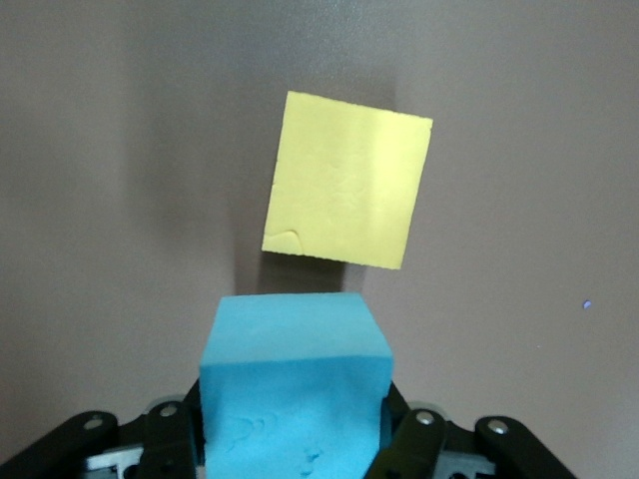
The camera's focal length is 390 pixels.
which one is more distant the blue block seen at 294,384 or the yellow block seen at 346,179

The yellow block, by depth.

